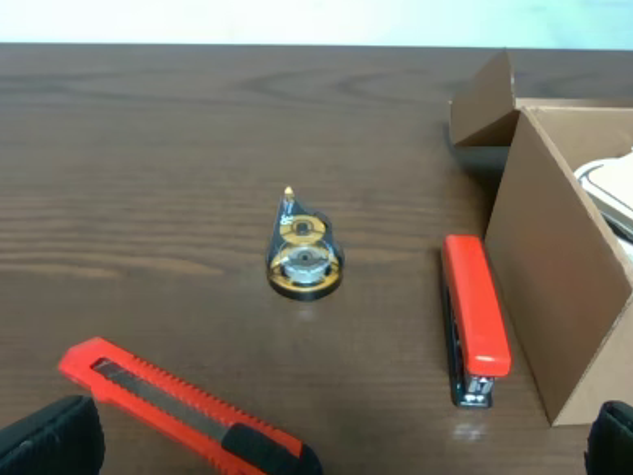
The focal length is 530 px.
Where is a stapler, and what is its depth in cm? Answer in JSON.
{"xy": [477, 339], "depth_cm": 24.0}
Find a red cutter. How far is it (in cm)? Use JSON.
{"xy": [267, 462], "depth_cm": 22.3}
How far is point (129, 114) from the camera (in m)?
0.453
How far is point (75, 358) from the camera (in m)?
0.260
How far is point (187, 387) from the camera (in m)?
0.251
